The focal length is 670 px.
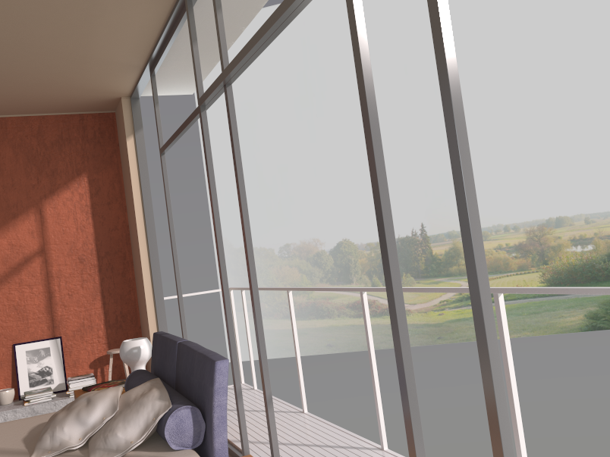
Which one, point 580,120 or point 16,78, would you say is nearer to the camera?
point 16,78

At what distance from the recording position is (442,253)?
74.0ft

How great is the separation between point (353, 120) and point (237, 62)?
20245mm

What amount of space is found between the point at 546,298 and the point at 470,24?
368 inches

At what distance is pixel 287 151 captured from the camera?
952 inches

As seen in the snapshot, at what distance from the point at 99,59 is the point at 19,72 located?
0.69 metres

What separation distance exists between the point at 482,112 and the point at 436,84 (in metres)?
1.82

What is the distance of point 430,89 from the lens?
22.6m

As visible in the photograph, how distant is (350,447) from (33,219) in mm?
4341

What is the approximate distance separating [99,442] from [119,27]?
3090mm

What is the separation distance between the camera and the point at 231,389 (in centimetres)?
685

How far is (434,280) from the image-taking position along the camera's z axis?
2265 centimetres

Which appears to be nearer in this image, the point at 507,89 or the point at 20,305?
the point at 20,305

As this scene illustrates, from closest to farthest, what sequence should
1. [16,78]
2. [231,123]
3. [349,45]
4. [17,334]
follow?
[231,123] → [16,78] → [17,334] → [349,45]

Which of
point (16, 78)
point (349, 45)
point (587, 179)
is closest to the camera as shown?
point (16, 78)

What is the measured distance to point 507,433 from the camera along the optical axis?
1.86 metres

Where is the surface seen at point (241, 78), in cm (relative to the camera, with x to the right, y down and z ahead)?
(-233, -554, 2472)

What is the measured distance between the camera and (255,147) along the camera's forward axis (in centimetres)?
2457

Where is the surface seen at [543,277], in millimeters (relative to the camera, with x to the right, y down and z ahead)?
(7668, 1583, 21593)

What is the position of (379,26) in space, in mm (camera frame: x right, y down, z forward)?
(2585, -7008, 23136)

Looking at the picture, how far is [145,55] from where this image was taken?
5.62 meters

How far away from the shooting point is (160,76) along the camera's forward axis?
20.6 feet
